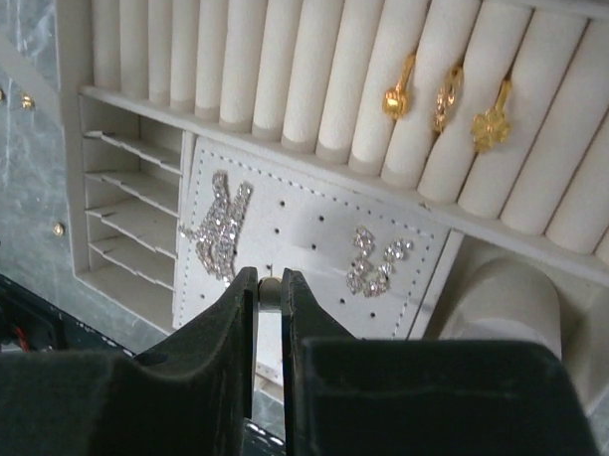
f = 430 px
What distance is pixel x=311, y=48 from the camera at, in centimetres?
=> 14.2 centimetres
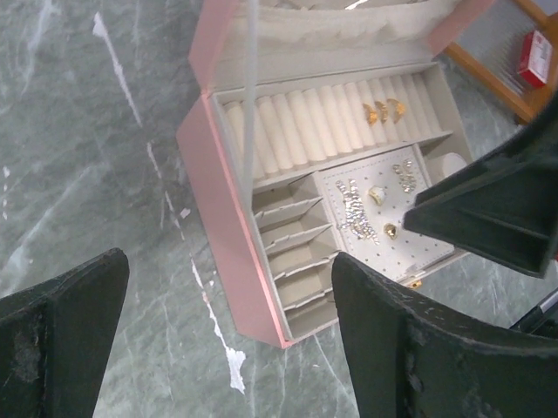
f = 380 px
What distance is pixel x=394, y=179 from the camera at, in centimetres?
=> 30.9 centimetres
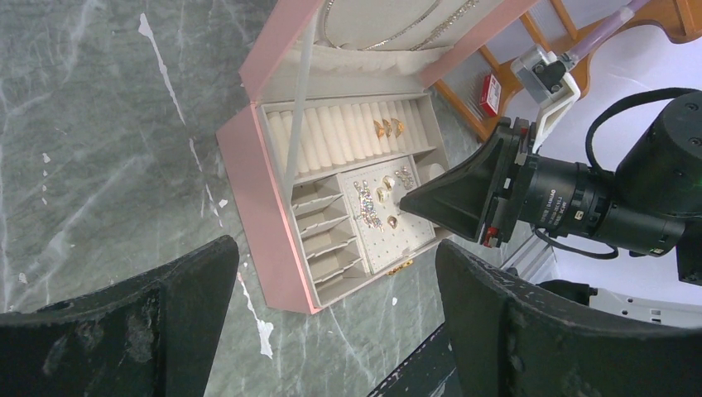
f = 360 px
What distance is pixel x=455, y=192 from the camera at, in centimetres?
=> 31.4 centimetres
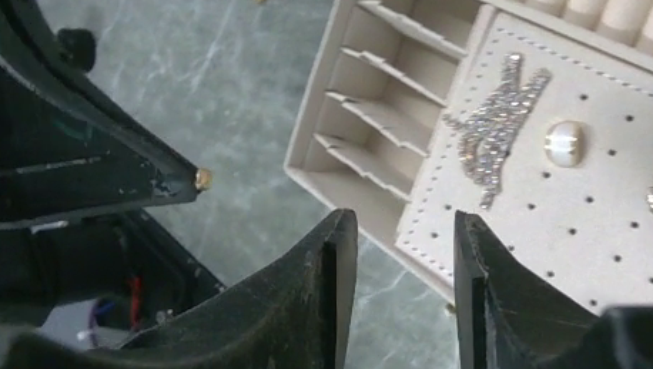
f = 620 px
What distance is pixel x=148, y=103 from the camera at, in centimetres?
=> 53.5 centimetres
